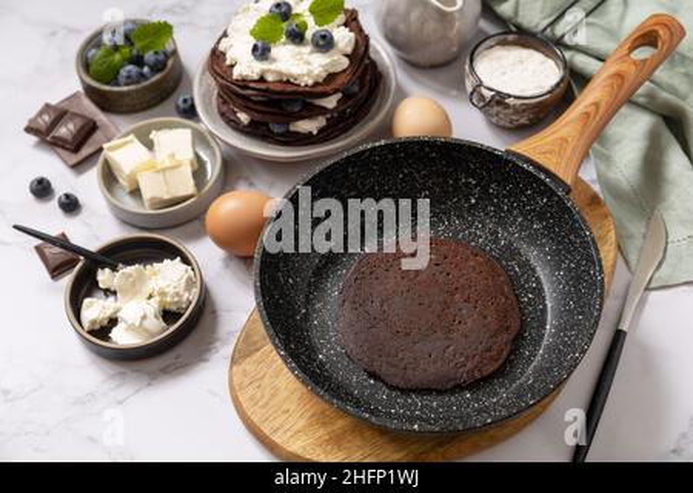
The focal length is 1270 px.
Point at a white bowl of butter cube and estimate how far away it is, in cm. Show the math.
Location: (160, 173)
Edge pixels: (100, 187), (222, 159)
Apparent size = √((222 - 100)² + (187 - 159)²) = 125 px
True size ≈ 10.0 cm
Distance = focal length × true size / apparent size = 1270 × 10.0 / 125 = 101.6 cm
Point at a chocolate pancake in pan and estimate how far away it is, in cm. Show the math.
Location: (428, 318)
Edge pixels: (338, 321), (519, 313)
Apparent size = √((519 - 338)² + (321 - 313)²) = 181 px
True size ≈ 13.2 cm
Distance = focal length × true size / apparent size = 1270 × 13.2 / 181 = 92.6 cm
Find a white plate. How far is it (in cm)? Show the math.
Location: (294, 151)
Edge pixels: (205, 125), (388, 108)
Apparent size = √((388 - 205)² + (125 - 108)²) = 184 px
True size ≈ 14.9 cm
Distance = focal length × true size / apparent size = 1270 × 14.9 / 184 = 102.8 cm
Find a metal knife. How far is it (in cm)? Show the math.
Location: (622, 327)
Edge pixels: (576, 459), (659, 213)
Apparent size = √((659 - 576)² + (459 - 213)²) = 260 px
True size ≈ 19.7 cm
Distance = focal length × true size / apparent size = 1270 × 19.7 / 260 = 96.2 cm
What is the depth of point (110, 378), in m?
0.942
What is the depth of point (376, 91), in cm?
104.0
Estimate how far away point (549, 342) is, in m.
0.919
